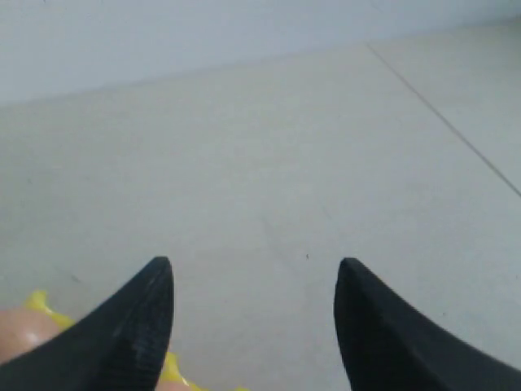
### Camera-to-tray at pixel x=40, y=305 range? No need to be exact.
The tray at pixel x=40, y=305 sits about 25 centimetres away.

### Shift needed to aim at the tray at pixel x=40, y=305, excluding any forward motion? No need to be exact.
Move 13 centimetres left and 9 centimetres down to align with the tray at pixel x=40, y=305.

